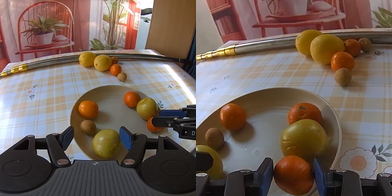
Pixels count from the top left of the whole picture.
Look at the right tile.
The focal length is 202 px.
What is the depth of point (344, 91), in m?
0.287
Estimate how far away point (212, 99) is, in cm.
37.8
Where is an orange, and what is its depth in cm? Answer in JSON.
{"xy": [294, 175], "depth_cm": 12.2}
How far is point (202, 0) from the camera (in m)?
1.097
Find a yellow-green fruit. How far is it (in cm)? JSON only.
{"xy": [303, 139], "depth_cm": 17.7}
